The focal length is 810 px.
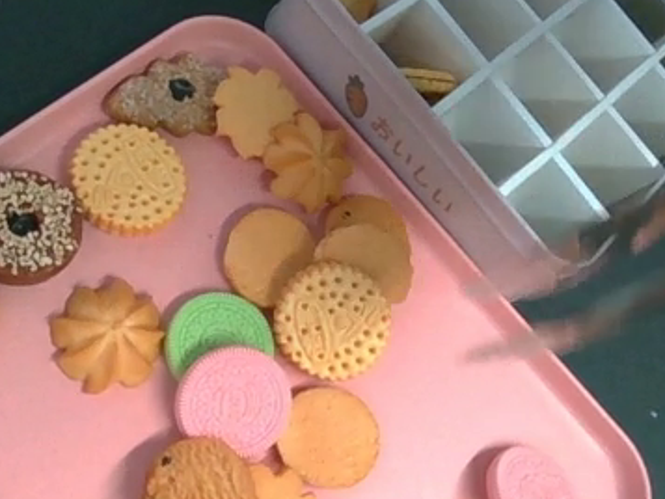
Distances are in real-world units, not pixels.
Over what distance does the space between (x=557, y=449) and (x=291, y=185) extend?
6.65 inches

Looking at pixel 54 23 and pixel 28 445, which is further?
pixel 54 23

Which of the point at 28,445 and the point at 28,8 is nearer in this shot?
the point at 28,445

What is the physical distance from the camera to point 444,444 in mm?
349

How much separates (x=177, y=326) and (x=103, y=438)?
5.0cm

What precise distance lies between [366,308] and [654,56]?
19.8cm

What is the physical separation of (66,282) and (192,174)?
0.071 meters

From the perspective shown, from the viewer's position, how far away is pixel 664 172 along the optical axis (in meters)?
0.380

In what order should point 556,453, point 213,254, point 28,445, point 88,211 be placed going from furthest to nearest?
point 556,453, point 213,254, point 88,211, point 28,445

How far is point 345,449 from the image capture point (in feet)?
1.064

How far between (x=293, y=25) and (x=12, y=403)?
19.9 centimetres

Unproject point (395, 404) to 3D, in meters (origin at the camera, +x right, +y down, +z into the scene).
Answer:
(0.026, 0.066, 0.346)

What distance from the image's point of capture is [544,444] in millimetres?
367

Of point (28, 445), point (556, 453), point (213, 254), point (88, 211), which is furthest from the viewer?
point (556, 453)

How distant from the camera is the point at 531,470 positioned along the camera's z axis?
34.9cm

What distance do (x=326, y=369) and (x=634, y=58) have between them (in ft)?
0.722

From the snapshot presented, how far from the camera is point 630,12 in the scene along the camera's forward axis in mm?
435

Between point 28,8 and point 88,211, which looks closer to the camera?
point 88,211

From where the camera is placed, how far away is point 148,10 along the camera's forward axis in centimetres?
36.4

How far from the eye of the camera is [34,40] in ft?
1.113

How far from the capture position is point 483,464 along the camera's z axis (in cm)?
35.3

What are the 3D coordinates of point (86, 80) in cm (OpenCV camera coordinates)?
(-10.5, -7.2, 34.2)

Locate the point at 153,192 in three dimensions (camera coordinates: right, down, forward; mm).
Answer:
(-72, -23, 324)
